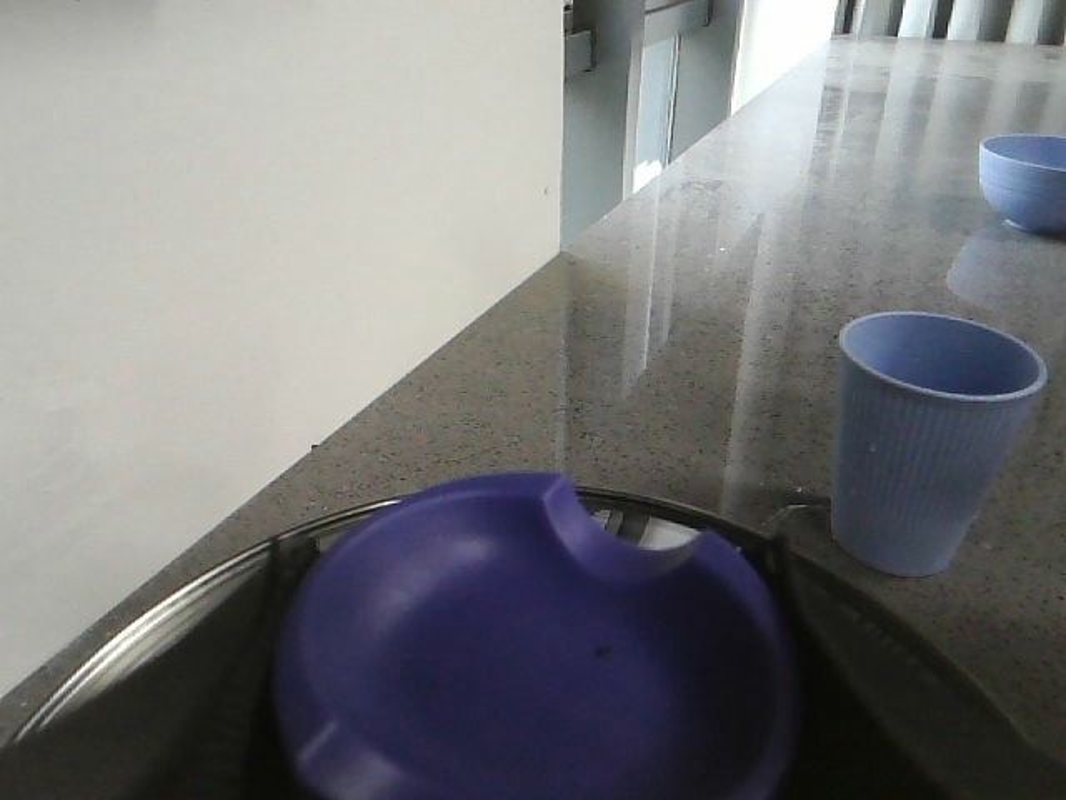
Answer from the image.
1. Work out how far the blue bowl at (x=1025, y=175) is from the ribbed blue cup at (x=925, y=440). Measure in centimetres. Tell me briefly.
Roughly 55.2 centimeters.
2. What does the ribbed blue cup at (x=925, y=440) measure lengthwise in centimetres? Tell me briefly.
Best guess, 12.0 centimeters.
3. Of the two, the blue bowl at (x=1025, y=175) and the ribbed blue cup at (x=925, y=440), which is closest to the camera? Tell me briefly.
The ribbed blue cup, I think.
